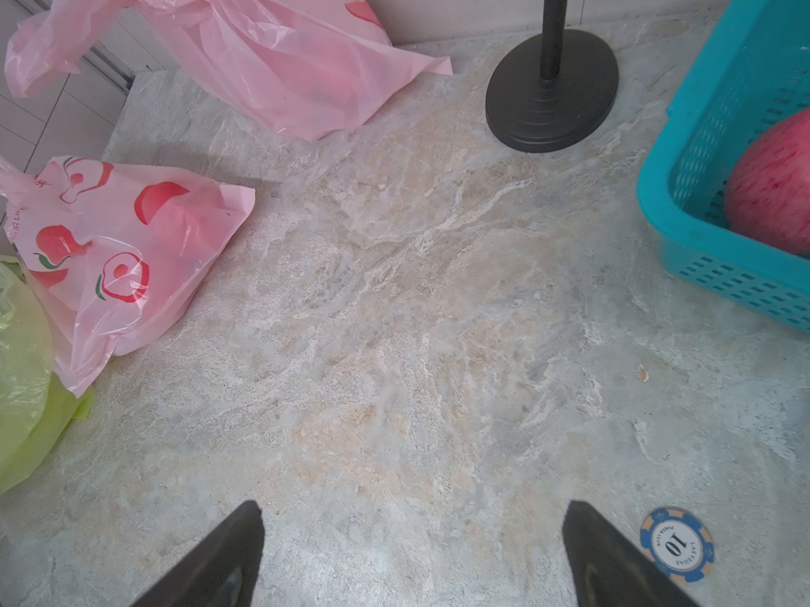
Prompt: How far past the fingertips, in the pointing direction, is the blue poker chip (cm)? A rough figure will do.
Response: 8

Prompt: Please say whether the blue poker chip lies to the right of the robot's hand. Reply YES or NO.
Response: YES

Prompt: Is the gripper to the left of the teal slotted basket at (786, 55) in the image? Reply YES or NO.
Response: YES

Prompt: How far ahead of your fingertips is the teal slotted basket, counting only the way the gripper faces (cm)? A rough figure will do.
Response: 26

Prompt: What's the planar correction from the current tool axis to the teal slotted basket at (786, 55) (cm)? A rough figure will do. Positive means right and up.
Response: [29, 14]

